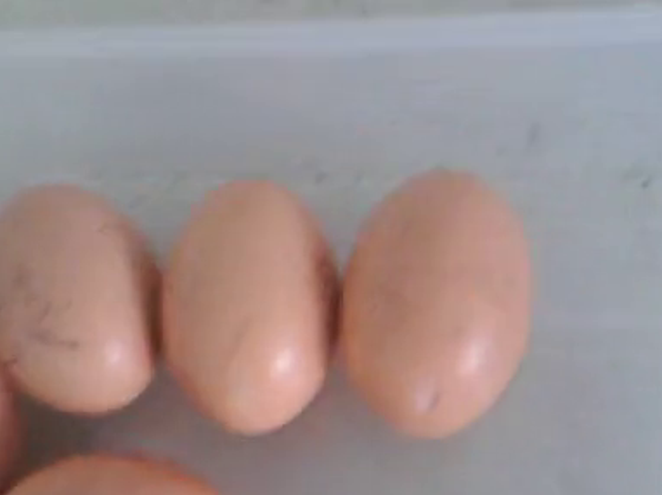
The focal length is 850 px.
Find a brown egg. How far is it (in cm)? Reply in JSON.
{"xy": [435, 312], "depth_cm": 18.0}
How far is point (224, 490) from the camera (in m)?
0.224
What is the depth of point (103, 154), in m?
0.250
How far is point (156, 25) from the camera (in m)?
0.257
